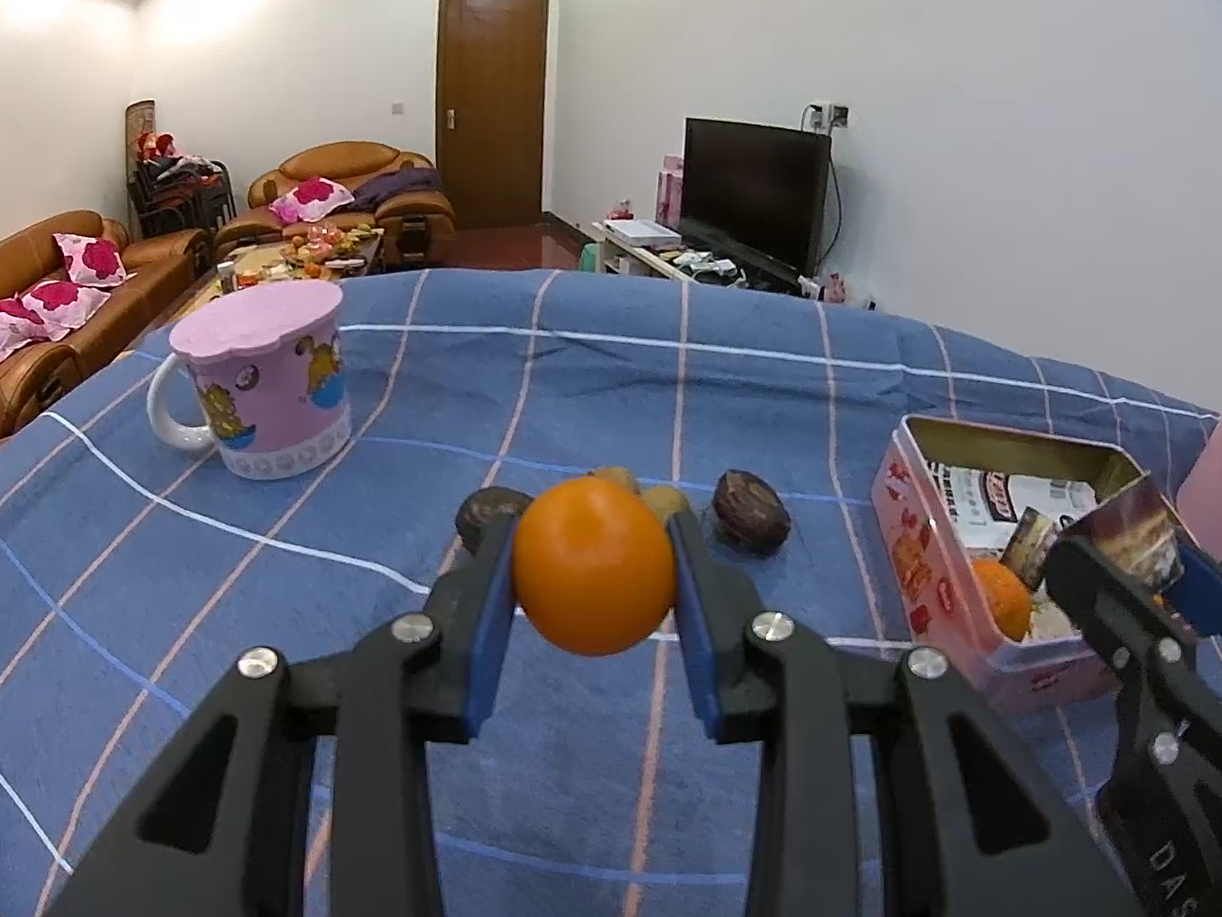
With image rows numbered from the top starting at zero, is the row number of the orange at (591, 551) smaller than that of the pink mug?
no
Pulled directly away from the camera, would the orange at (591, 551) lead the way ahead of the pink mug?
no
Does reaching the orange at (591, 551) with the camera take a longer move than reaching the pink mug?
no
For the pink mug to come late in a sideways sweep across the picture, which side should the sweep start on, left or right?
right
Suppose a robot must pull the pink mug, not push it, so it lines up with the image centre. Which side of the pink mug should the gripper hold, left or right?
right
Counting pixel rows from the top of the image, which of the orange at (591, 551) or the pink mug has the lower row index?
the pink mug
